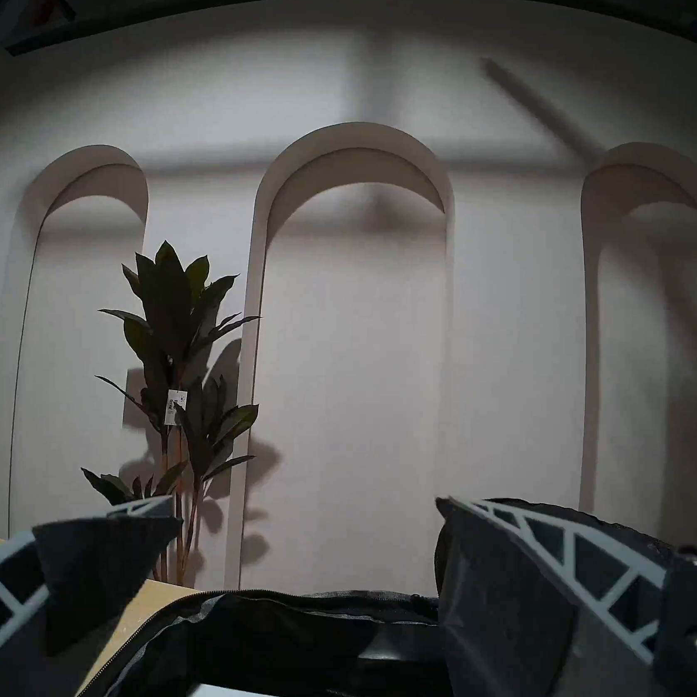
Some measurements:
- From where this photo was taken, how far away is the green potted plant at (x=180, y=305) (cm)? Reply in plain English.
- The depth is 135.3 centimeters.
